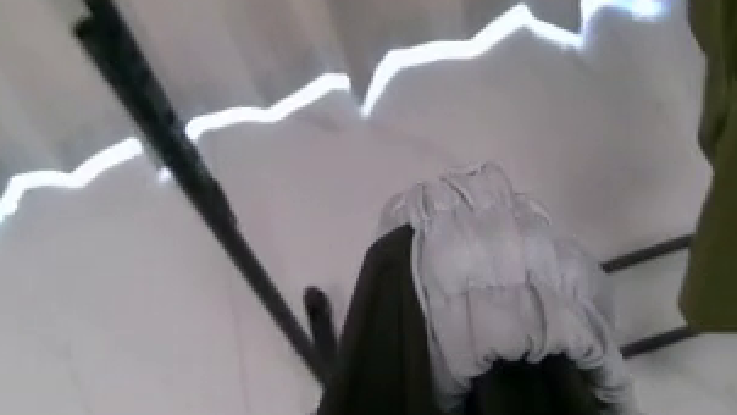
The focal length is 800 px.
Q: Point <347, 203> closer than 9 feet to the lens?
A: Yes
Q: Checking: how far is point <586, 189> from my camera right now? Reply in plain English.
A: Relative to the camera, point <586, 189> sits at a depth of 4.3 feet.
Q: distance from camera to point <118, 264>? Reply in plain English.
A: Looking through the camera, point <118, 264> is about 4.7 feet away.
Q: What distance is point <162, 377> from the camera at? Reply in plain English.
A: Looking through the camera, point <162, 377> is about 4.2 feet away.
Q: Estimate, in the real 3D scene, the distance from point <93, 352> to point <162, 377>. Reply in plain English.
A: Measured in 3D, the distance from point <93, 352> to point <162, 377> is 0.5 feet.
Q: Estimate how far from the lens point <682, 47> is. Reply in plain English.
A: From where the picture was taken, point <682, 47> is about 4.8 feet away.
